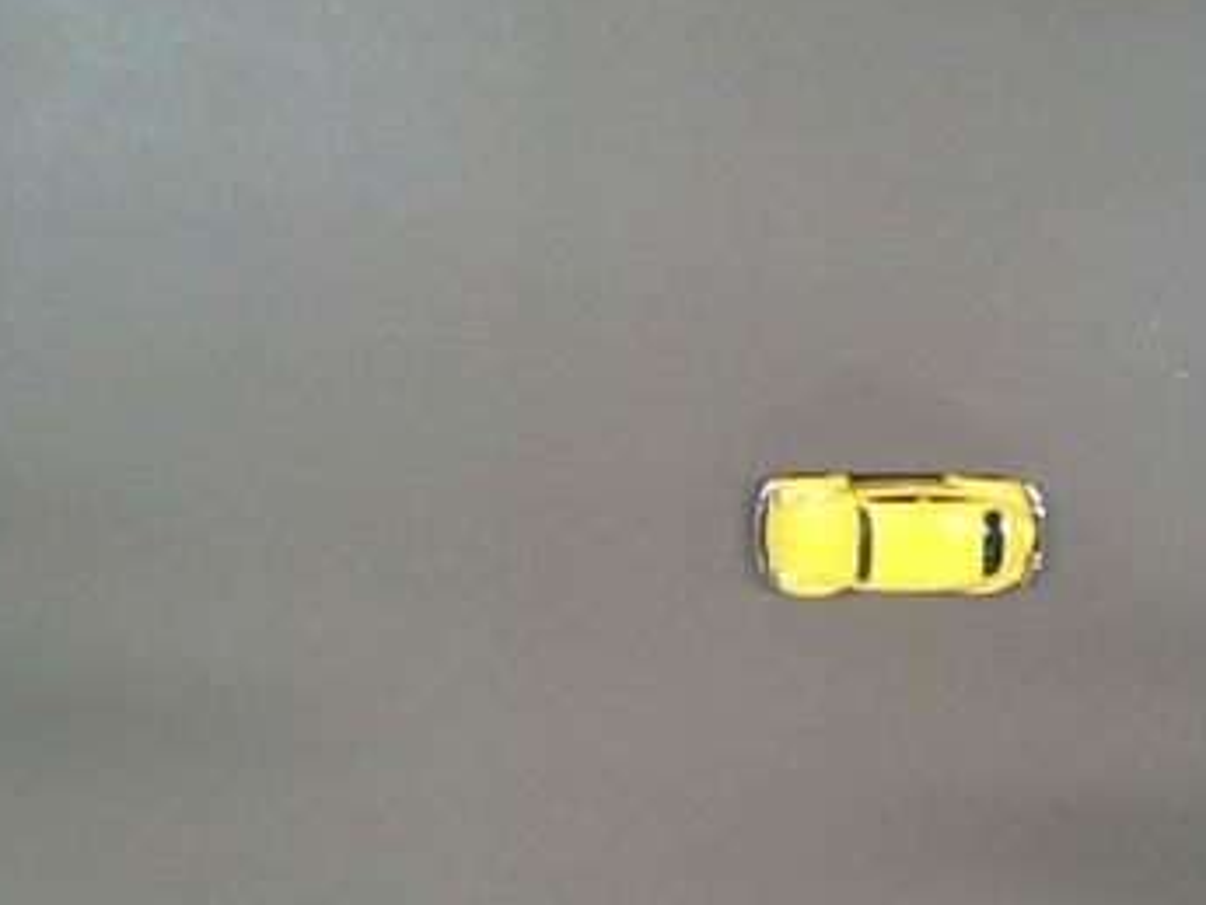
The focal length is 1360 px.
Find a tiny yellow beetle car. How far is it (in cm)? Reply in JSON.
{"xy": [896, 532], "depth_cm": 51.2}
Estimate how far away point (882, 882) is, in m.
0.585
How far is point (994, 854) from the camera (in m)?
0.583
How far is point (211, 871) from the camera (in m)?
0.580
